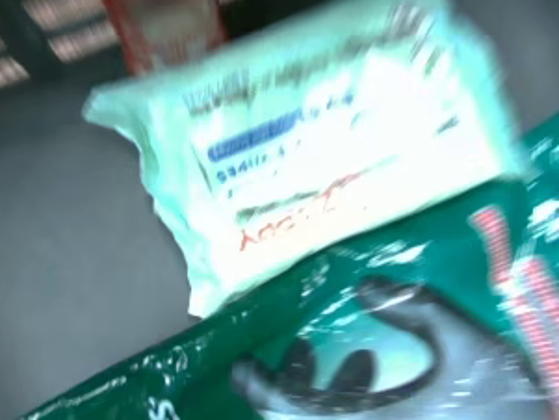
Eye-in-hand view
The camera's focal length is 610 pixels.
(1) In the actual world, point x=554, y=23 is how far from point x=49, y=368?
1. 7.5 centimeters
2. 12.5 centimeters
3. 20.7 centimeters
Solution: 3.
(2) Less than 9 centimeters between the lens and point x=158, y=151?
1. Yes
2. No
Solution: 2.
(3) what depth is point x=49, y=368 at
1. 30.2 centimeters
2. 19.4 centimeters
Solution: 2.
